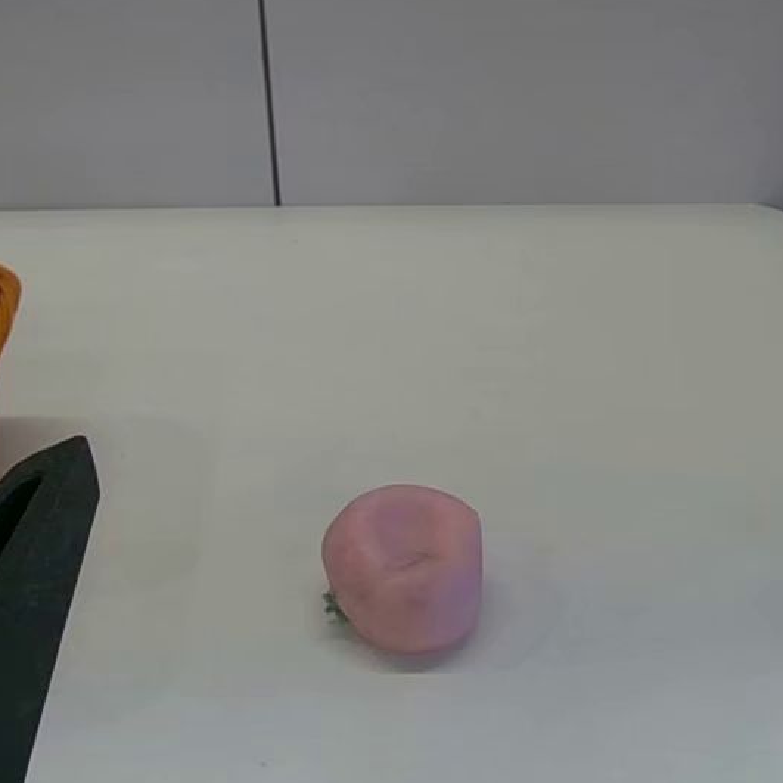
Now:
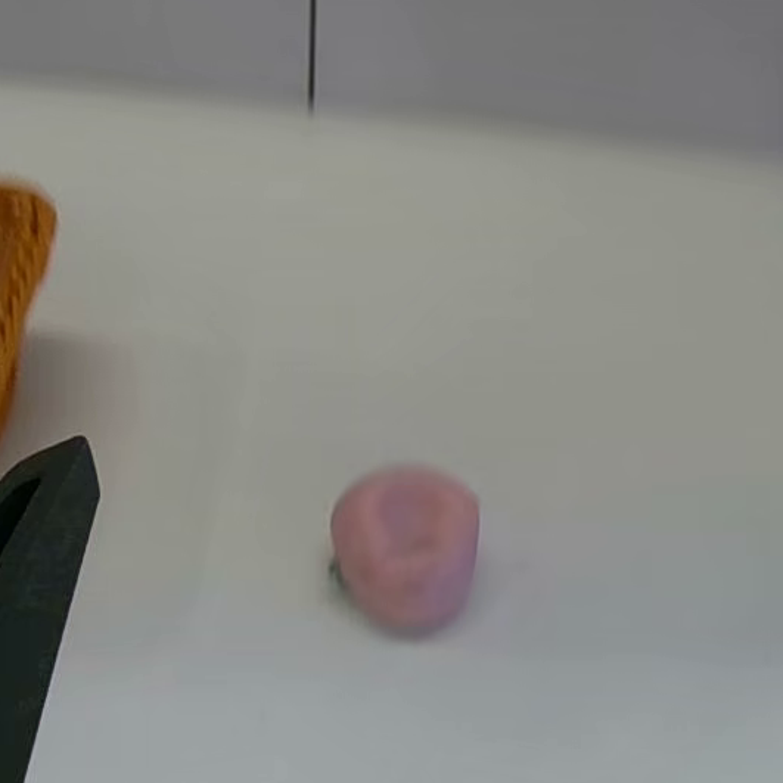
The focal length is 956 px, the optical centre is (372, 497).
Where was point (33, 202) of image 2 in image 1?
out of view
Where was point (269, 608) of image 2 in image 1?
[262, 651]
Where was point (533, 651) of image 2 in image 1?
[555, 666]
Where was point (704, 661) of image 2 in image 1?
[745, 659]
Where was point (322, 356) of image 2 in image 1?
[303, 411]
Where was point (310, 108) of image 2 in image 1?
[276, 207]
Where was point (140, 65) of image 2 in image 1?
[109, 183]
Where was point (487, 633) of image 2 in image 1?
[503, 654]
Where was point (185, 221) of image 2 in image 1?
[158, 310]
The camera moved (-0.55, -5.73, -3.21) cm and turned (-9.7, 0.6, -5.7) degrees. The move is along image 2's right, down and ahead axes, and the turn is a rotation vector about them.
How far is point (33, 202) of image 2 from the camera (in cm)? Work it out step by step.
Match in image 1: out of view, so can't triangulate
Estimated depth: about 46.5 cm
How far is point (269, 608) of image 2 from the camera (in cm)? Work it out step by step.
Match in image 1: (262, 651)
Lens distortion: small
With the camera's turn undone = (262, 651) rotated by (9.7, -0.6, 5.7) degrees = (247, 476)
Disparity in y = 476 - 608 = -132 px
Pixels from centre = 476 - 497 = -21 px
Depth = (focal length * move down - pixels from centre * move ahead) / disparity = (956 * (-5.73) - (-21) * (-3.21)) / (-132) = (-5477.88 - 67.41) / (-132) = -5545.29 / (-132) = 42.0 cm
